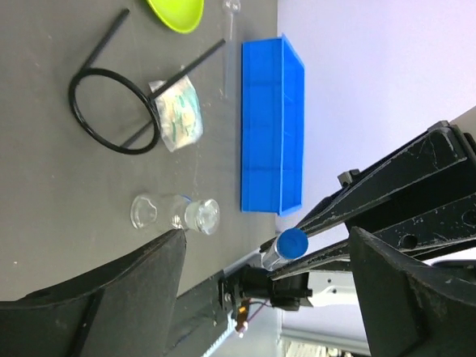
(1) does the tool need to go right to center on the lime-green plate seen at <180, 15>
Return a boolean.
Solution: false
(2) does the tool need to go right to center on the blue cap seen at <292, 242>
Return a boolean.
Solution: true
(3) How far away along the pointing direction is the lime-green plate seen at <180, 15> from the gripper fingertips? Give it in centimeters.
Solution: about 35.8 cm
